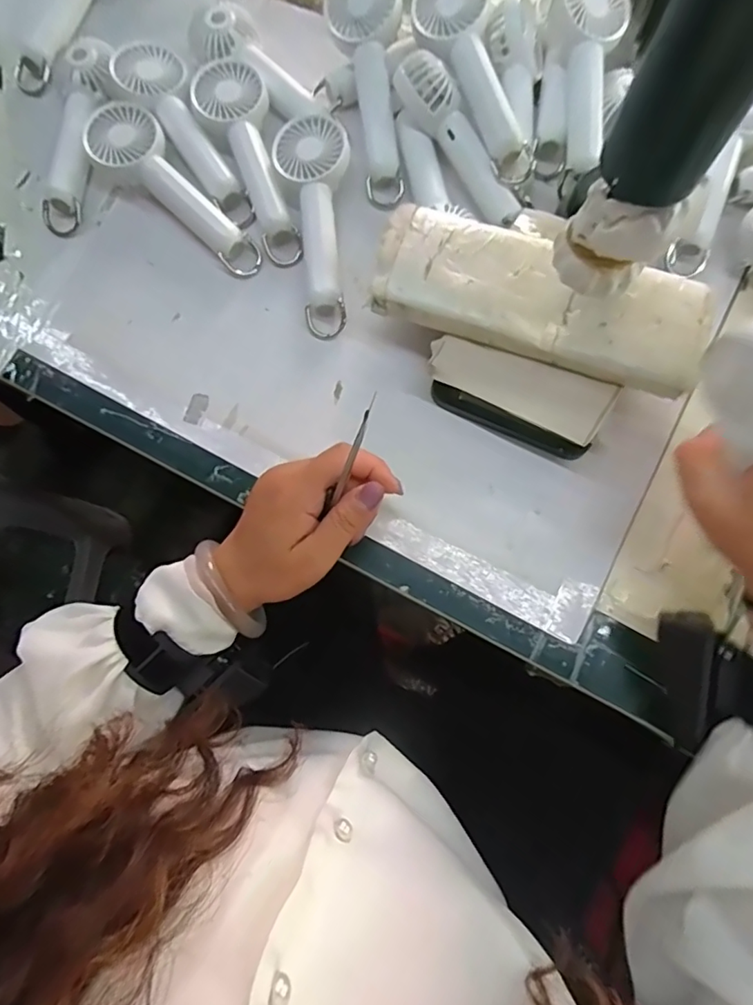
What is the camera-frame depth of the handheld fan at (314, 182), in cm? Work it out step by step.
Edge pixels: (314, 112), (314, 336)
Physical span across the line of sight ~ 16.7 cm
Span in pixels = 336 - 112 = 224 px
Focal length ~ 540 px
Depth = focal length * physical span / span in pixels = 540 * 16.7 / 224 = 40.3 cm
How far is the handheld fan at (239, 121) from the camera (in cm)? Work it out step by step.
Edge pixels: (204, 63), (301, 254)
Physical span across the line of sight ~ 16.5 cm
Span in pixels = sqrt((301 - 204)**2 + (254 - 63)**2) = 214 px
Depth = focal length * physical span / span in pixels = 540 * 16.5 / 214 = 41.6 cm
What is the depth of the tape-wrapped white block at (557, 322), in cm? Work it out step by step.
Edge pixels: (377, 250), (707, 346)
Physical span across the line of sight ~ 22.4 cm
Span in pixels = sqrt((707 - 377)**2 + (346 - 250)**2) = 344 px
Depth = focal length * physical span / span in pixels = 540 * 22.4 / 344 = 35.2 cm
